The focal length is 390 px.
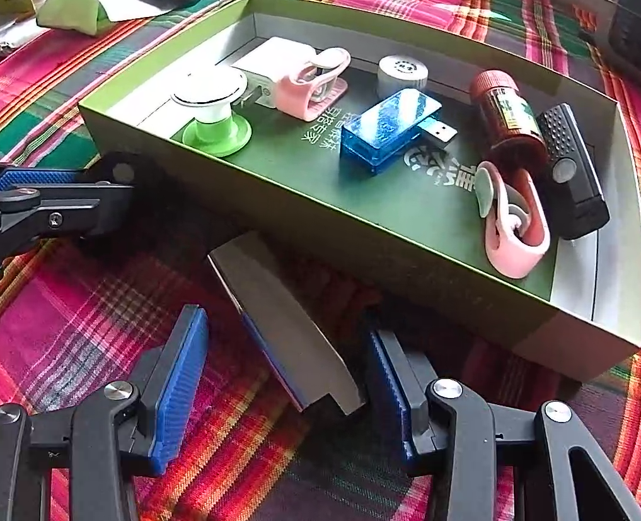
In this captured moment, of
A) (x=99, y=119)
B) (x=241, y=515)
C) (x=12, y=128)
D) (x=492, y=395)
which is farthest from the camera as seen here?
(x=12, y=128)

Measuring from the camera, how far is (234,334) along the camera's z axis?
0.129 meters

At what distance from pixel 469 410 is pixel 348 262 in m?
0.066

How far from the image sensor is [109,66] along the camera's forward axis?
230mm

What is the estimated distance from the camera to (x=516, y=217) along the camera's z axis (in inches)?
5.30

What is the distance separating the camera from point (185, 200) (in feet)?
0.510

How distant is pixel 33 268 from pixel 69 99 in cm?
14.1

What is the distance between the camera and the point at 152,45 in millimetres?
243

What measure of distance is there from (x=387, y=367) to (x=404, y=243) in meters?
0.035

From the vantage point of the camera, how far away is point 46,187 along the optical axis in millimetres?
104

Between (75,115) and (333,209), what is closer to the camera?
(333,209)

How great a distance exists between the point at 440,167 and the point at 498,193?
3.7 centimetres

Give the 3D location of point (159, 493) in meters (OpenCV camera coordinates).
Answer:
(-0.047, 0.075, 0.098)

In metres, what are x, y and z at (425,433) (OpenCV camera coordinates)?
(0.023, 0.037, 0.075)

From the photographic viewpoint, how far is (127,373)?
0.119m

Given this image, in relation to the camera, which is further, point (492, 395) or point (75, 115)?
point (75, 115)

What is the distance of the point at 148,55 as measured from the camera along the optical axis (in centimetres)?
16.4

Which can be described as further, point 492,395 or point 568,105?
point 568,105

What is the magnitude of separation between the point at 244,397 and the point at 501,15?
0.384 m

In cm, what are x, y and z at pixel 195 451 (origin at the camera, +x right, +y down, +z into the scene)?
(-3.7, 6.1, 10.7)

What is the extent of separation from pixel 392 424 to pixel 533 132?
0.424ft

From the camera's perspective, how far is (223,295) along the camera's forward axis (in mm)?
137

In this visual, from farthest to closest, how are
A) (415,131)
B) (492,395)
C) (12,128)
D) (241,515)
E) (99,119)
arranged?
(12,128) → (415,131) → (99,119) → (492,395) → (241,515)
